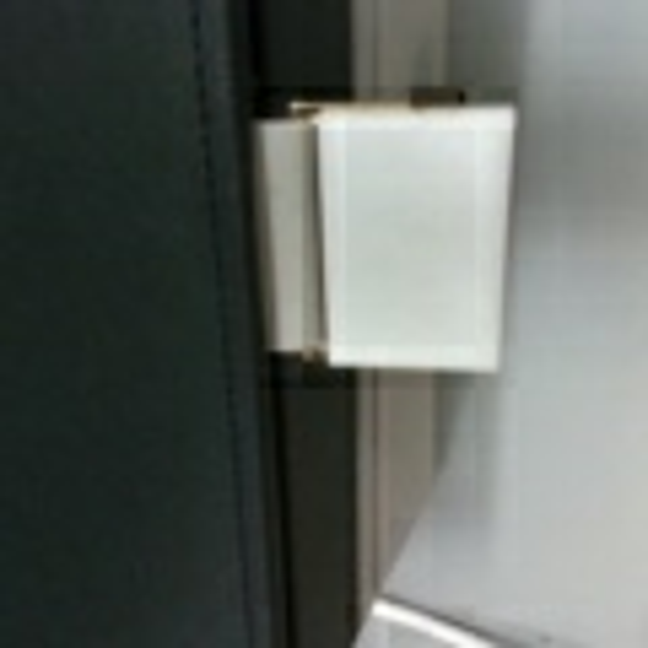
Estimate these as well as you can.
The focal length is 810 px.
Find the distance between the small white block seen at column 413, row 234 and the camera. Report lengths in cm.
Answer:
13.4 cm
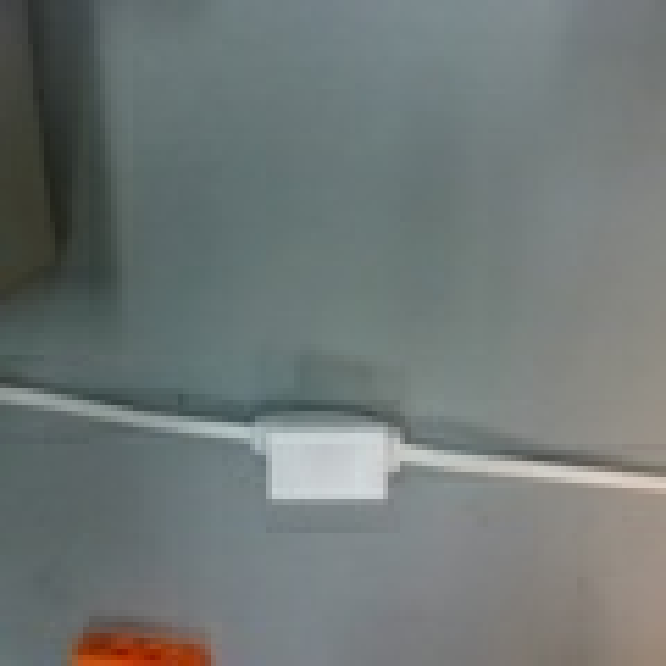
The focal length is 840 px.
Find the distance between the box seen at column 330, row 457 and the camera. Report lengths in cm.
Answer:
30.9 cm
